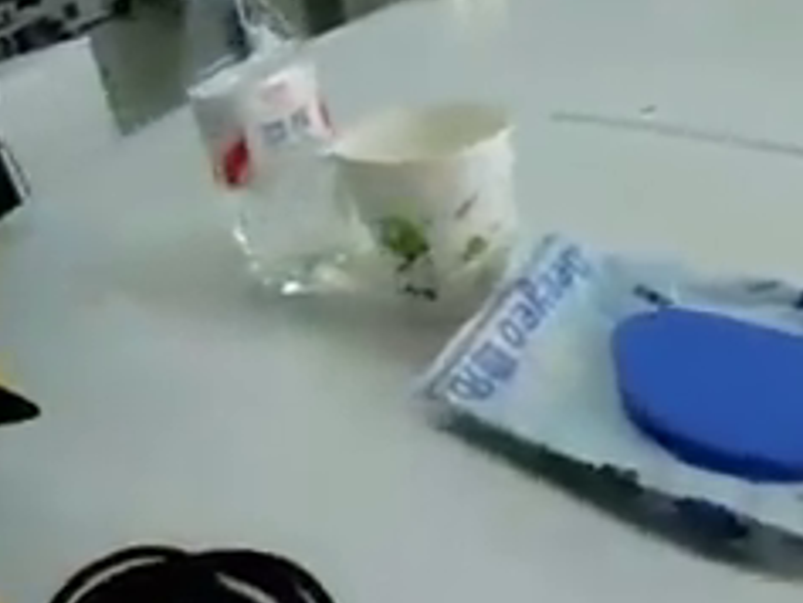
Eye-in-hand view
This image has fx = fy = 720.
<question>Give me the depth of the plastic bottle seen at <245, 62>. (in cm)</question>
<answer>27.8 cm</answer>
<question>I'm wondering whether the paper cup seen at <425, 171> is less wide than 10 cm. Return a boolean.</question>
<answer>True</answer>
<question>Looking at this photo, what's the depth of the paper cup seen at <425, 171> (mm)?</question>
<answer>258 mm</answer>
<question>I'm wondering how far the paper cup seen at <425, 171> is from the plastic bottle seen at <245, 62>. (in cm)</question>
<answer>10.2 cm</answer>
